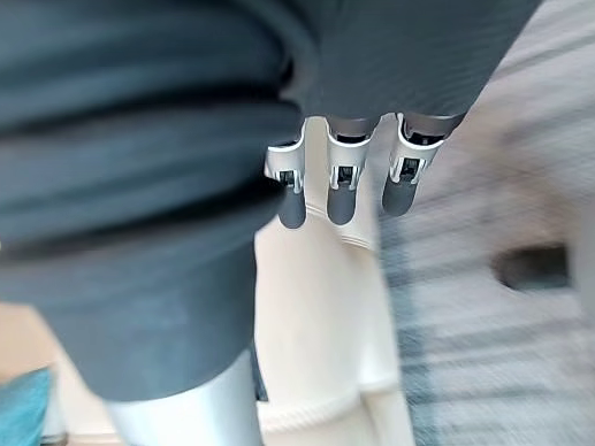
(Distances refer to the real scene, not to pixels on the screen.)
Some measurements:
Between the spot at <414, 336> and the spot at <538, 421>, the distance is 8.2 in.
In the real scene, the spot at <149, 68> and the spot at <176, 221> are separated by 0.8 in, point to point.
The z-distance from the camera to the spot at <538, 421> is 19.1 in.
